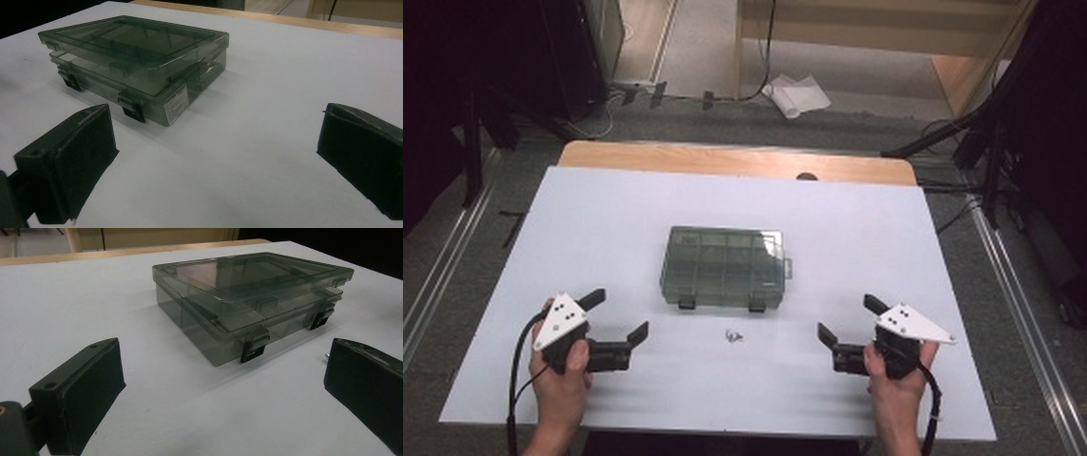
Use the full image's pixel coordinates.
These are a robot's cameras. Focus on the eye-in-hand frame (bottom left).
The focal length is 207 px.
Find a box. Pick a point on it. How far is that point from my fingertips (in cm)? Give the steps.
Where the fingertips would meet: at (219, 345), depth ≈ 11.2 cm
Box: at (247, 303), depth ≈ 17.1 cm
Ahead = object depth − fingertip depth = 17.1 − 11.2 = 5.9 cm
Right of the fingertips ≈ 2.8 cm
Down from the fingertips ≈ -3.4 cm
Total distance = √(ahead² + right² + down²) = √(5.9² + 2.8² + (-3.4)²) = 7.4 cm
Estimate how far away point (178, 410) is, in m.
0.155
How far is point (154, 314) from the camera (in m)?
0.244
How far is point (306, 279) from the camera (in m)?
0.209
